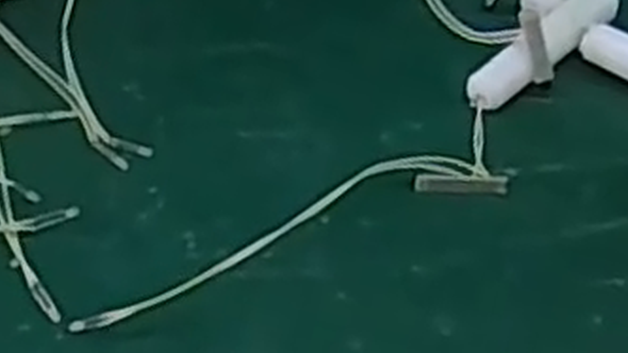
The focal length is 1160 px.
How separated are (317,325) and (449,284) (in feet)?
0.174

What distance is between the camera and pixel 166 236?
446 millimetres

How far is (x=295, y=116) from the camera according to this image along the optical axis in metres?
0.493

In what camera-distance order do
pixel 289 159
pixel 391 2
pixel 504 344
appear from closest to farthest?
pixel 504 344 < pixel 289 159 < pixel 391 2

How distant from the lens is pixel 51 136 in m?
0.471

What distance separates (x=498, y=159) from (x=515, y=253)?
4.7 cm

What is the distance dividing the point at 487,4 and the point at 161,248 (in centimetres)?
20.1

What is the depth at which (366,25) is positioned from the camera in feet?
1.745

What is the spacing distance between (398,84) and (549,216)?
9.1cm

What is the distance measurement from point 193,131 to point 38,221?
77 mm

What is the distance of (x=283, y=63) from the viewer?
0.513 meters

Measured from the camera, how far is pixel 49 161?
0.464m

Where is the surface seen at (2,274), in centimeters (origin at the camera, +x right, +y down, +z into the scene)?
(-11.5, 3.6, 42.8)

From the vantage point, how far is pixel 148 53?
50.9 centimetres

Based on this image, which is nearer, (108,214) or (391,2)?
(108,214)

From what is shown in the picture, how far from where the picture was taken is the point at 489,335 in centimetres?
42.4

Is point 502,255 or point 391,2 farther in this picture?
point 391,2

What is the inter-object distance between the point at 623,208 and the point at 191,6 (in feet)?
0.696

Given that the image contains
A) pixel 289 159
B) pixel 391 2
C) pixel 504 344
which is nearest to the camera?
pixel 504 344

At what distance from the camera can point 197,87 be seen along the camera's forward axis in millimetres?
500

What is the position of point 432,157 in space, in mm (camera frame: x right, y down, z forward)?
(48, -8, 467)

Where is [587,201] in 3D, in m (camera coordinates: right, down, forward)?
(0.109, 0.010, 0.469)
